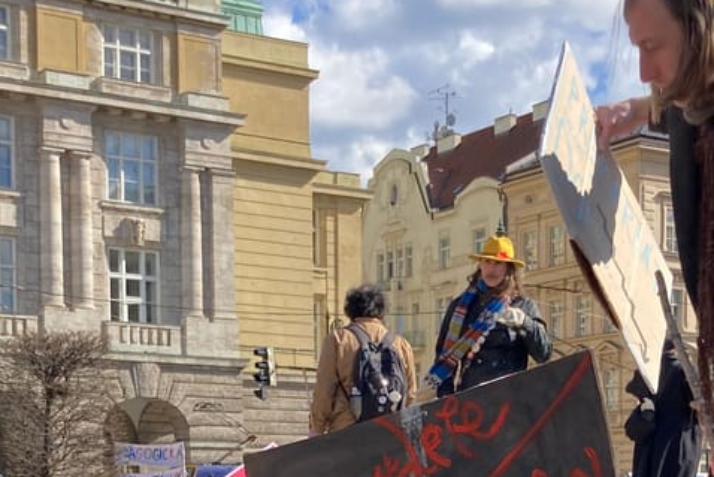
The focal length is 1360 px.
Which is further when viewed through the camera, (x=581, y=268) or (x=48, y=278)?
(x=48, y=278)

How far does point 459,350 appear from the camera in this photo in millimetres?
6718

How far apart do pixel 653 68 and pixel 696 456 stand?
464 centimetres

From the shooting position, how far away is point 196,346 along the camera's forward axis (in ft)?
138

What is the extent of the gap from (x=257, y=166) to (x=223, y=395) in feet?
28.4

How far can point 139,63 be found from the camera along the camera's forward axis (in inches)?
1678

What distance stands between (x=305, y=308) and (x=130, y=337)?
7.64 meters

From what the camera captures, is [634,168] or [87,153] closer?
[87,153]

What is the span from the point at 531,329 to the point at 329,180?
1881 inches

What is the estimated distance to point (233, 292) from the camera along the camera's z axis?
43.5 m

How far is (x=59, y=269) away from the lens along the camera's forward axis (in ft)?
131

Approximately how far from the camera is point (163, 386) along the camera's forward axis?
41.3 meters

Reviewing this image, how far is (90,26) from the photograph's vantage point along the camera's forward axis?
41.6m

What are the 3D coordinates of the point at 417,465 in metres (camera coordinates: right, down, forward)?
(0.12, 0.45, 2.69)

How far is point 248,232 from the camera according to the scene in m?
46.3

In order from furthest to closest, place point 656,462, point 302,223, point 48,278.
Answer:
1. point 302,223
2. point 48,278
3. point 656,462

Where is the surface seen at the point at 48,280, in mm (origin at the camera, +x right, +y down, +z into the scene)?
(-8909, 1217, 39810)

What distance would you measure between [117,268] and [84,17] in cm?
760

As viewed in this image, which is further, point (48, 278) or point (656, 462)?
point (48, 278)

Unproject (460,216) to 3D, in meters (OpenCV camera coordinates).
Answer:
(4.62, -1.00, 60.31)

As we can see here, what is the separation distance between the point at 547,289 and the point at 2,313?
23701 mm

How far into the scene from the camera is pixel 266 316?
45672 millimetres

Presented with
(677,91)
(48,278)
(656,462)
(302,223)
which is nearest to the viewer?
(677,91)
